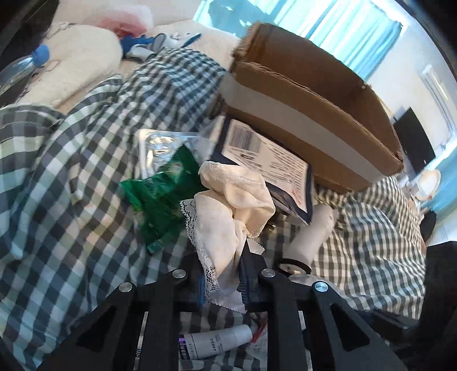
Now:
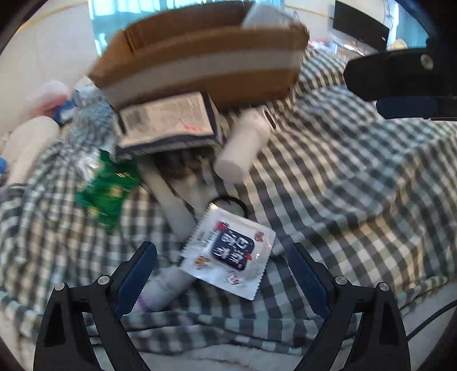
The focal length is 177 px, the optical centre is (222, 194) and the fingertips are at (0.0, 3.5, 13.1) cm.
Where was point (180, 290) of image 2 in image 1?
[227, 348]
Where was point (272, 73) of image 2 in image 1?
[355, 179]
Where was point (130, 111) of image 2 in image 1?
[244, 129]
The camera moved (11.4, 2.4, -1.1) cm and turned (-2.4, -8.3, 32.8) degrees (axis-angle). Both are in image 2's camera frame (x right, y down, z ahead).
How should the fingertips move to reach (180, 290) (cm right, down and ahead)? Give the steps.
In image 1: (227, 348)
Lens distortion: too large to triangulate
Estimated depth ≈ 12.1 cm
Right of the camera ≈ -3.3 cm
Down from the camera ≈ 7.5 cm
Offset = (right, down, depth) - fingertips = (-3.3, 7.5, 12.1) - (0.0, 3.5, 13.1) = (-3.3, 4.0, -1.0) cm
Would closing now pinch that exact spot? no
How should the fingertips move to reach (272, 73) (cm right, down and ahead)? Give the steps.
In image 1: (355, 179)
Lens distortion: too large to triangulate
Estimated depth ≈ 18.7 cm
Right of the camera ≈ 6.6 cm
Down from the camera ≈ -16.1 cm
Offset = (right, down, depth) - fingertips = (6.6, -16.1, 18.7) - (0.0, 3.5, 13.1) = (6.6, -19.6, 5.6) cm
Would closing now pinch that exact spot? no
